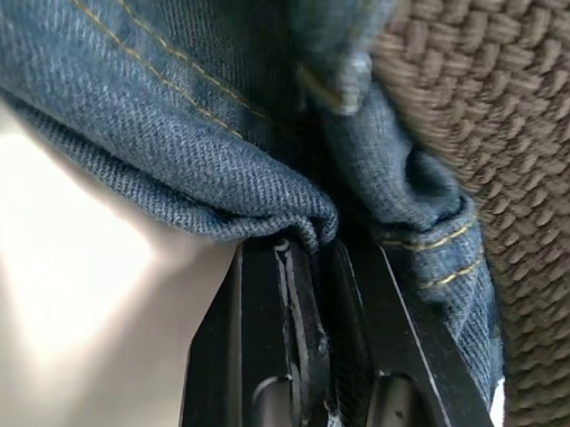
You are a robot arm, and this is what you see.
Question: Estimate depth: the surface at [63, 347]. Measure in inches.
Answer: around 3.1 inches

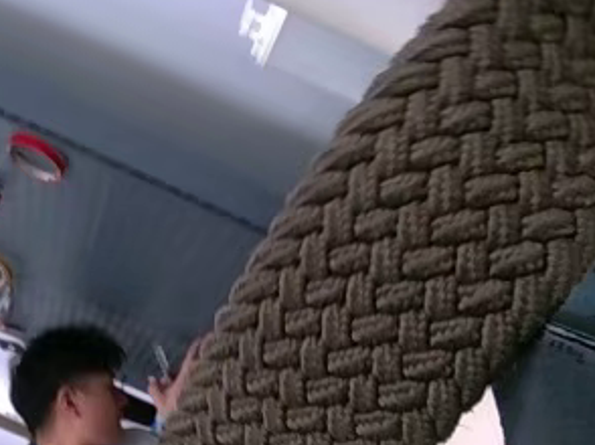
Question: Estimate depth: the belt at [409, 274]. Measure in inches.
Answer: around 3.3 inches

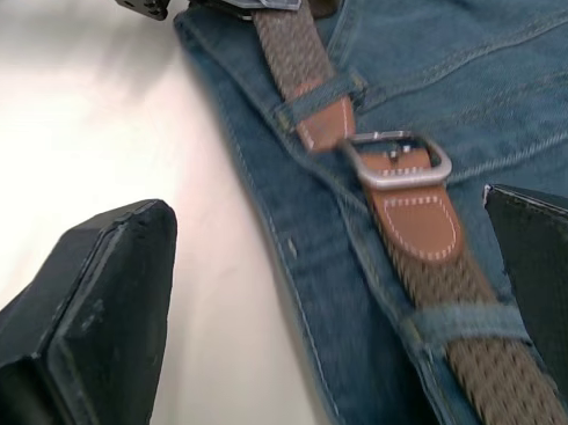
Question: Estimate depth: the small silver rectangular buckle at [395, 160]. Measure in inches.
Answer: around 7.2 inches

